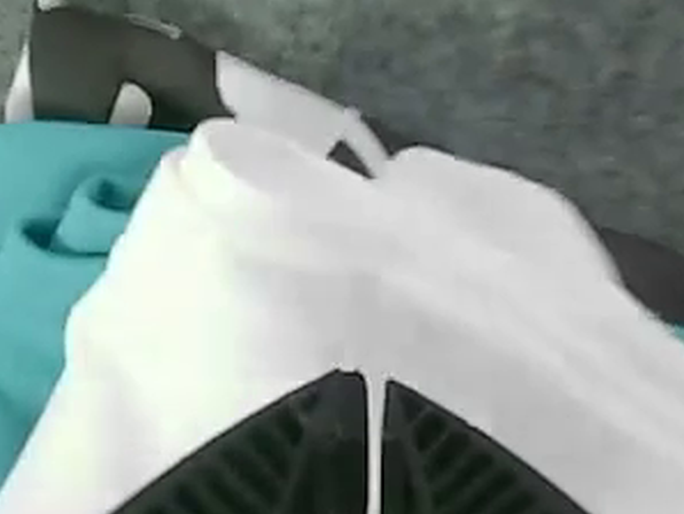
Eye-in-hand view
1. What depth would a depth sensor at the camera report for point (464, 439) in centimeters? Just the number.
11.9
2. What depth would a depth sensor at the camera report for point (636, 26) in centimeters? Just the number.
19.4
3. What depth would a depth sensor at the camera report for point (476, 455) in centimeters? Just the number.
11.6
4. What depth would a depth sensor at the camera report for point (568, 99) in centimeters? Just the number.
19.5
5. What depth would a depth sensor at the camera report for point (545, 19) in centimeters? Just the number.
19.2
6. What depth would a depth sensor at the camera report for point (653, 81) in centimeters? Just the number.
19.6
